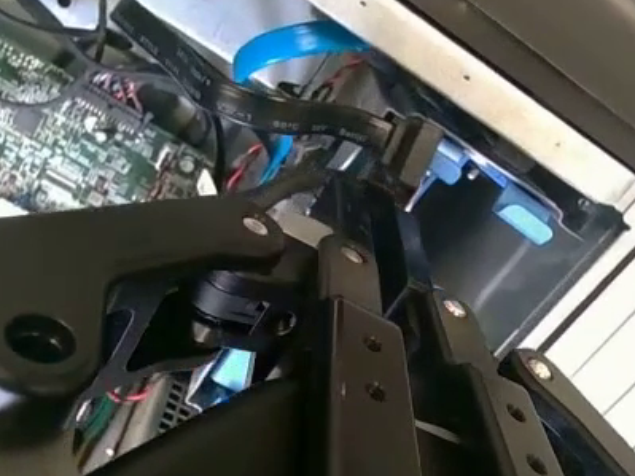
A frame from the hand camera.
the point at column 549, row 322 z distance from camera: 173 millimetres
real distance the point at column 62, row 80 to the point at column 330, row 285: 230 millimetres
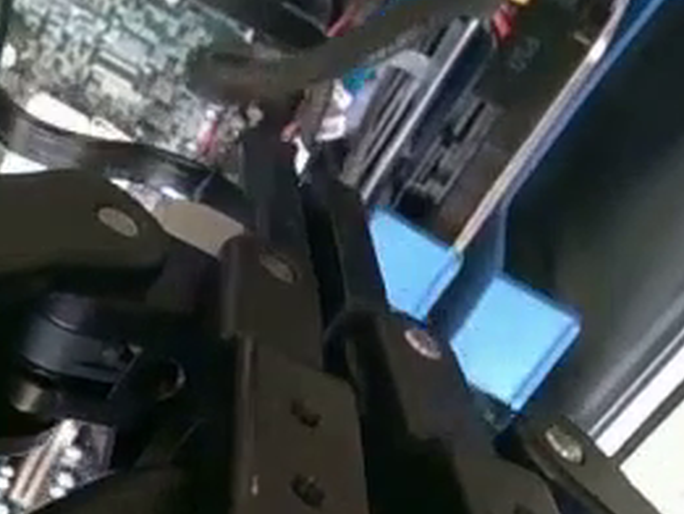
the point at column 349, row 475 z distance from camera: 89 millimetres
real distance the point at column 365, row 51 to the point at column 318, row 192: 33 millimetres
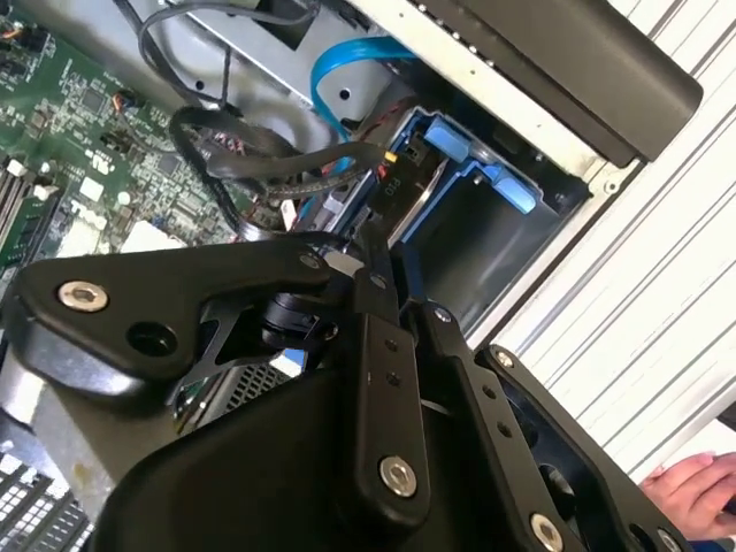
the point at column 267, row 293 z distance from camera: 100 millimetres
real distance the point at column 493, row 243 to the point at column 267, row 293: 148 millimetres
